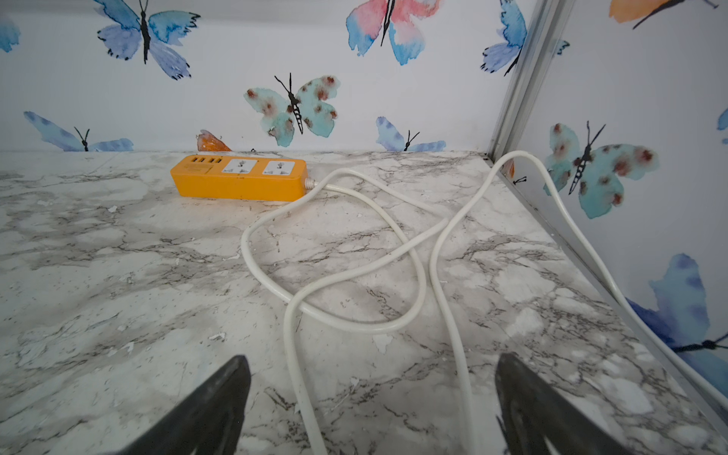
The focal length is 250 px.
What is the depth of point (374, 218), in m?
0.31
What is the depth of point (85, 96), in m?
0.39
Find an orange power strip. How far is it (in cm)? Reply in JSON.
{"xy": [240, 178], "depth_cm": 30.8}
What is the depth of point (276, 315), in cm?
21.1
